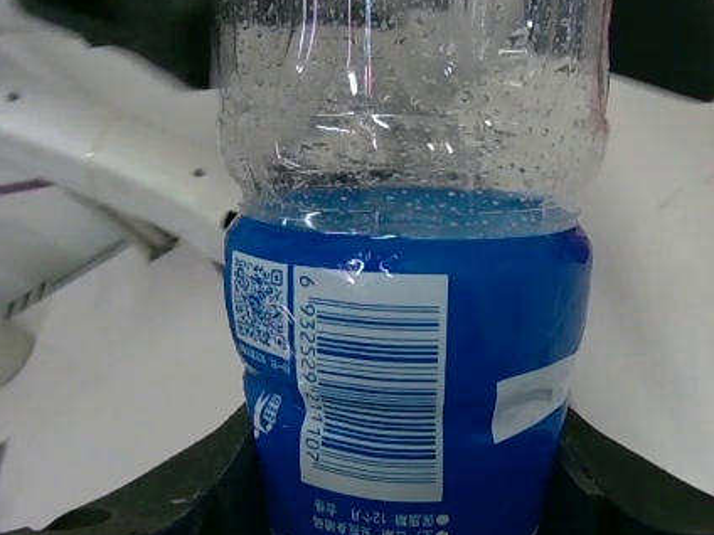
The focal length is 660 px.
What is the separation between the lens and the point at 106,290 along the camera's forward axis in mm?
849

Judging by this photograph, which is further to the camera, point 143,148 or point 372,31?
point 143,148

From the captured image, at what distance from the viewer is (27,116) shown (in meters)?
0.427

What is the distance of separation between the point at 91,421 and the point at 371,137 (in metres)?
0.693

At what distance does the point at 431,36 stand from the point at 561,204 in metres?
0.030

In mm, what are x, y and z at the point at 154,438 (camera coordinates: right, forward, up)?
(-188, 627, -159)

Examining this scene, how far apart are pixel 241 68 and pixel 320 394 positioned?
0.159ft

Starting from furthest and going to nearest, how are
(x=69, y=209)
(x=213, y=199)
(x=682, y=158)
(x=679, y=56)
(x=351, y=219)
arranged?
(x=69, y=209) → (x=682, y=158) → (x=213, y=199) → (x=679, y=56) → (x=351, y=219)

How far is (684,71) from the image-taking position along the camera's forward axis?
14.3 centimetres

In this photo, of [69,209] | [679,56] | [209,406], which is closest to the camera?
[679,56]

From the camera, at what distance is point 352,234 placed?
8.7 cm

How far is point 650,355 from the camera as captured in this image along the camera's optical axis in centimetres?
40.8

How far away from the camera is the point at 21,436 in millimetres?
759

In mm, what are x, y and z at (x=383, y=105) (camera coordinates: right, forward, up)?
(4, 90, 22)

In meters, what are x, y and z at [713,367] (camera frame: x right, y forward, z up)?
(0.216, 0.382, -0.061)

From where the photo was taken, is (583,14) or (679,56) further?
(679,56)

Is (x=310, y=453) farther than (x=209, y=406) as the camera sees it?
No

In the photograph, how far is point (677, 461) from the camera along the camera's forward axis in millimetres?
363

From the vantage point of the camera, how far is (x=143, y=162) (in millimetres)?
433

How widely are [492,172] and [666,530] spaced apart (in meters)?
0.051

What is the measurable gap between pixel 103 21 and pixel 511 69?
10.9 cm

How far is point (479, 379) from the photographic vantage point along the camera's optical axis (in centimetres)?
8.6

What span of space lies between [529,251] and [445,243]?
0.012m
